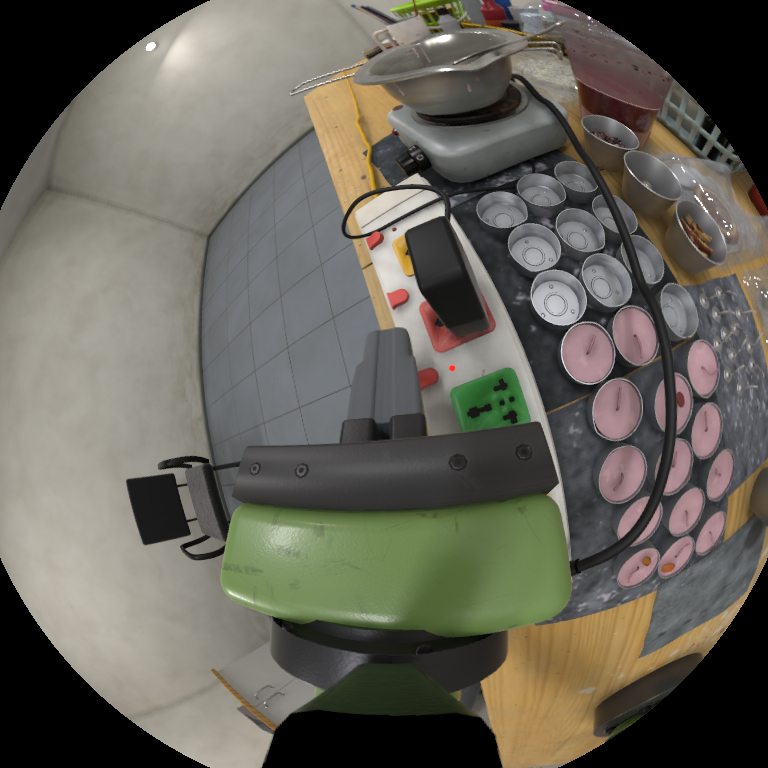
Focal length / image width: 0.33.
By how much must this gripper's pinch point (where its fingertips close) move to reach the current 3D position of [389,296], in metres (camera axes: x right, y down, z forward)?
(-0.001, -0.045, 0.034)

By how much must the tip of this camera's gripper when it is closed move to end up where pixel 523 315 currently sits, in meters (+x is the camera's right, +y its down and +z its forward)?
(0.091, -0.033, 0.021)

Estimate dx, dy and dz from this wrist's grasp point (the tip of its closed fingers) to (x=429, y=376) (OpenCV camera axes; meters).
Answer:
(0.022, 0.009, 0.020)

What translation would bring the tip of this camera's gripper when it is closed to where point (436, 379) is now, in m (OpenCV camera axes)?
(0.026, 0.011, 0.019)

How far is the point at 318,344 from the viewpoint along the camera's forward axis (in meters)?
1.244

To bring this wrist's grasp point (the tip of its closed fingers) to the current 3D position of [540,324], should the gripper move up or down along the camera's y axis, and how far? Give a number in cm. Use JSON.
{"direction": "up", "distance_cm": 2.7}

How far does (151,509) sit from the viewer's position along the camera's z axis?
93.3 centimetres

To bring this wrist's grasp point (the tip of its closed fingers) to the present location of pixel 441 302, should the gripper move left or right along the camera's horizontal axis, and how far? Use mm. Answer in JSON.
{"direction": "right", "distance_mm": 21}

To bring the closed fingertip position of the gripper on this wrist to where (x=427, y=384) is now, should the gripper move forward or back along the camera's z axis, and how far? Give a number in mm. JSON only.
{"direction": "forward", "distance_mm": 20}

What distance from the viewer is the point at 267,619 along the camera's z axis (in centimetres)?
145.9

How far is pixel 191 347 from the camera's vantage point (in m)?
1.939

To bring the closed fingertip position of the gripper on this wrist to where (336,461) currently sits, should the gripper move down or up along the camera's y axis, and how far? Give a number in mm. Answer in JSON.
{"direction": "down", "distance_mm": 35}

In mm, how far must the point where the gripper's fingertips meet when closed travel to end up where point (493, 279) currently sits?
102

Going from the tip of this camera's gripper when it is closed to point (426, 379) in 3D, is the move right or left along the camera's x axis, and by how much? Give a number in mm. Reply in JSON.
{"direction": "right", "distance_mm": 21}

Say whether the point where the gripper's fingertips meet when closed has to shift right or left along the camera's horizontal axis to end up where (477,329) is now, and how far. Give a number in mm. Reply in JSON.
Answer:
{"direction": "right", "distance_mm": 46}

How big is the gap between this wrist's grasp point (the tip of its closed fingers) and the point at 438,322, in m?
0.043

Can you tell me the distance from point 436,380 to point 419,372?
0.45 inches

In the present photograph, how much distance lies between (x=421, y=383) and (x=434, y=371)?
11 mm

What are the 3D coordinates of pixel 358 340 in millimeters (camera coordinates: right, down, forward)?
(-115, -195, 1127)
